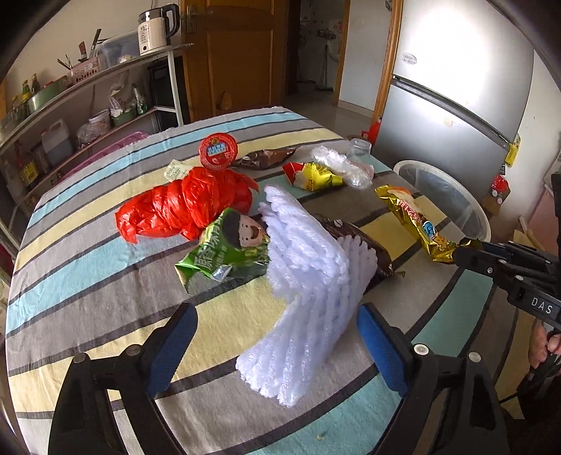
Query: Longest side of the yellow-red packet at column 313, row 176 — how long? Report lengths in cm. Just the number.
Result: 5.4
